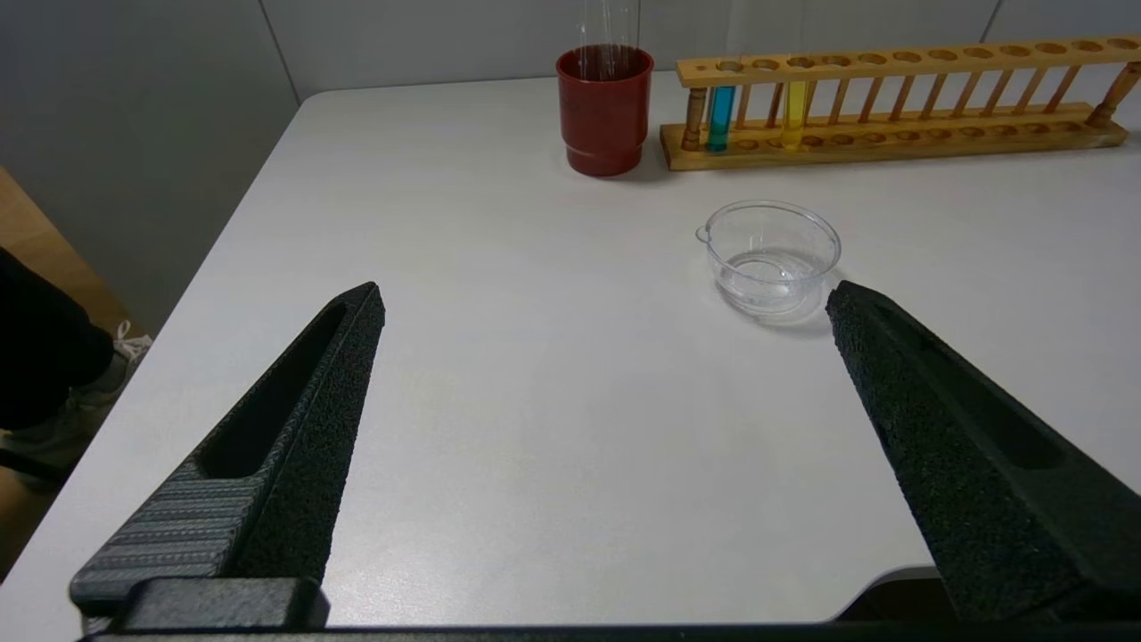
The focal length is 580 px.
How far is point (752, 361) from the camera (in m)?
0.357
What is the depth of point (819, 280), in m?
0.387
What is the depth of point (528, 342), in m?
0.378
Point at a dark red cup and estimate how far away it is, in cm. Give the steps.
Pixel: (603, 105)
Edges: (560, 111), (647, 111)
Span in the image = 647 - 560 = 87 px
True span ~ 7.3 cm
Distance = focal length * true span / span in the image = 580 * 7.3 / 87 = 48.7 cm
